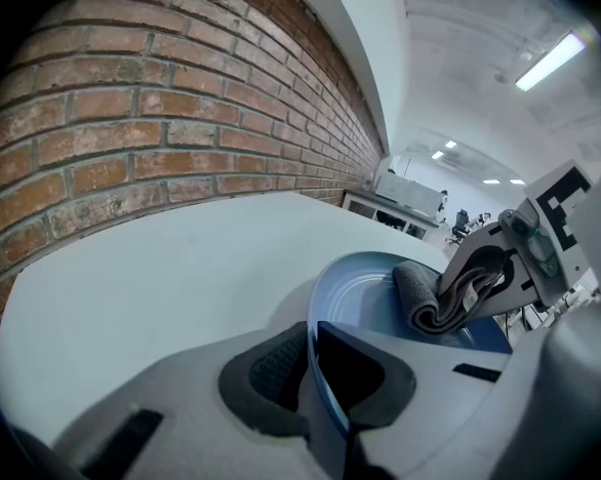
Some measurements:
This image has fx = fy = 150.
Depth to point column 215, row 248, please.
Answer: 21 cm.
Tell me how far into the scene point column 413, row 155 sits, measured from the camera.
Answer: 323 cm.
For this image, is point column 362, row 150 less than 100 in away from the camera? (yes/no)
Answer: Yes.
